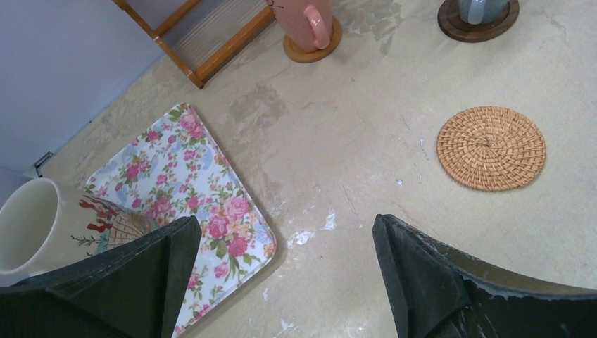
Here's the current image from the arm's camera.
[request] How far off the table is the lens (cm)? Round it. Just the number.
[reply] 33
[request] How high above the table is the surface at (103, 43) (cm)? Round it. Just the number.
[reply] 6
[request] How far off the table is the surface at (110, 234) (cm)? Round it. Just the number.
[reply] 8
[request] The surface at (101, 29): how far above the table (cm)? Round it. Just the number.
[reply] 8
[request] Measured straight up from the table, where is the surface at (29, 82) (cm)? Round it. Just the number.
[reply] 9
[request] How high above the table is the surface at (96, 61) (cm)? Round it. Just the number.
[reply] 5
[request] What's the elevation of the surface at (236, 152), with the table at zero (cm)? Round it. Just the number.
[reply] 0
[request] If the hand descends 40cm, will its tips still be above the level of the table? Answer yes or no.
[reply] no
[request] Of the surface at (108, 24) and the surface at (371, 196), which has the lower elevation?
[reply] surface at (371, 196)
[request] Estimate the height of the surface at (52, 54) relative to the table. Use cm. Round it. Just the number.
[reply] 10
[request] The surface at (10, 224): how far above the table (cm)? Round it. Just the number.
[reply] 13
